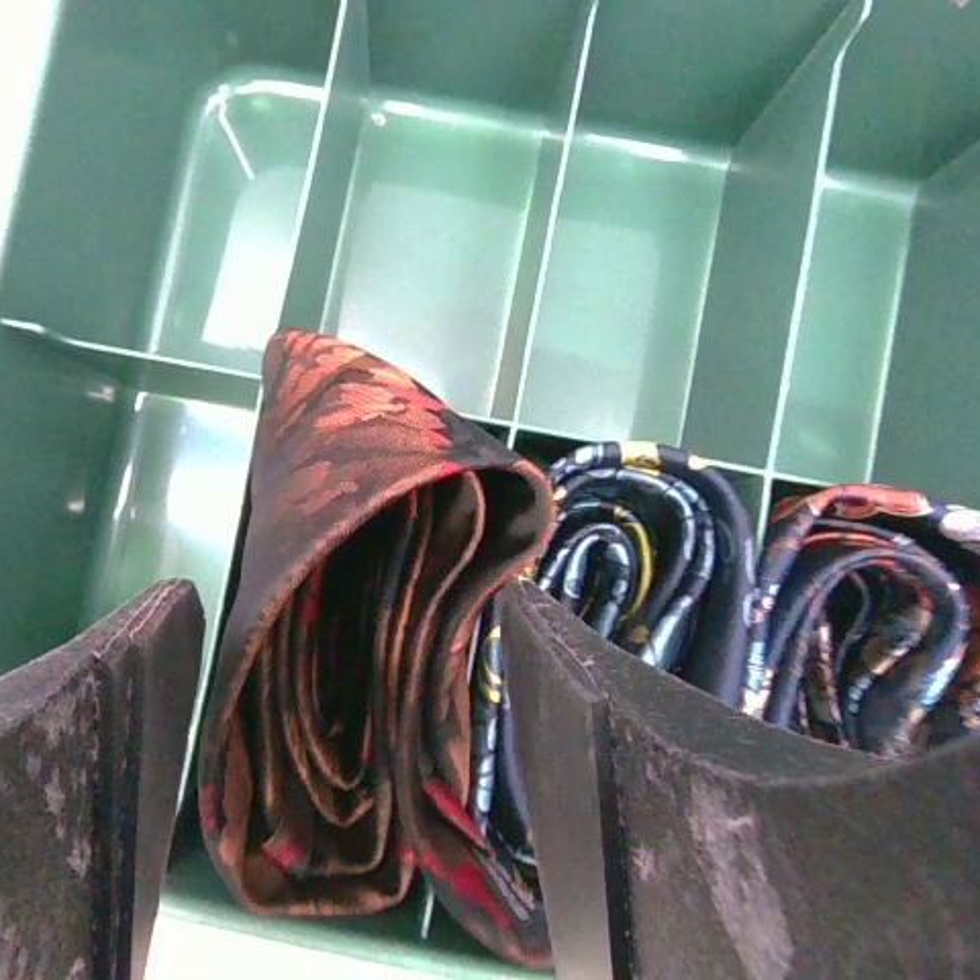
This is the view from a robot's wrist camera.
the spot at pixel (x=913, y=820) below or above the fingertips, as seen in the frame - Below
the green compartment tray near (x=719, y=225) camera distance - 9.9 in
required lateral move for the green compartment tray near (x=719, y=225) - Right
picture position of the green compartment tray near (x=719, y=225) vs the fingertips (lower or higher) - Higher
